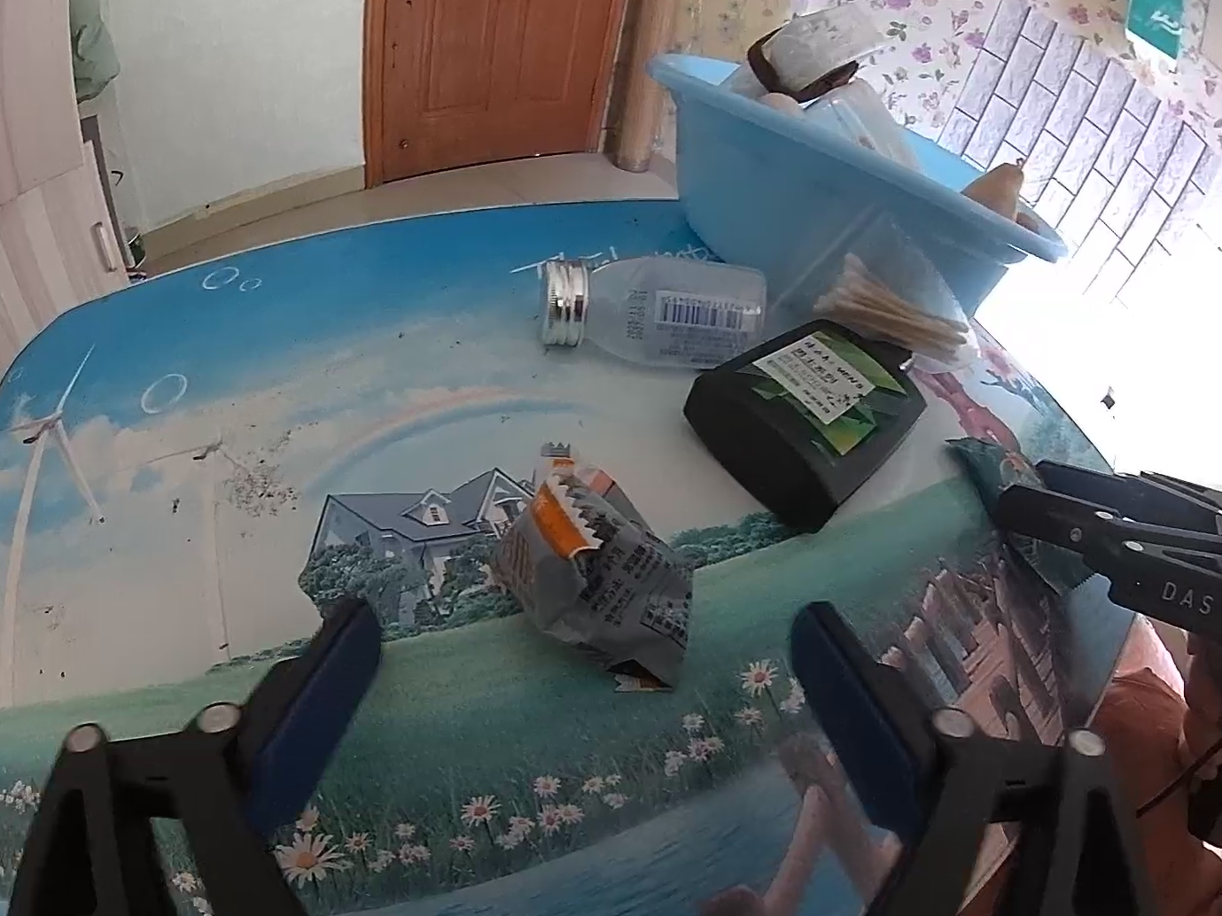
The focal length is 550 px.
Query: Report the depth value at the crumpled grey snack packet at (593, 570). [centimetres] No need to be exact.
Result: 11
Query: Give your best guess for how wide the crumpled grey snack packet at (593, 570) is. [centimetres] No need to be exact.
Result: 3
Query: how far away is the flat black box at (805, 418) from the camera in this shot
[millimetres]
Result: 156
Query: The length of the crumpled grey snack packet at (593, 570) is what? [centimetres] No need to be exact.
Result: 5
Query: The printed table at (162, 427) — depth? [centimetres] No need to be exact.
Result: 15
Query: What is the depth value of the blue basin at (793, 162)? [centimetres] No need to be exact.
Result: 18
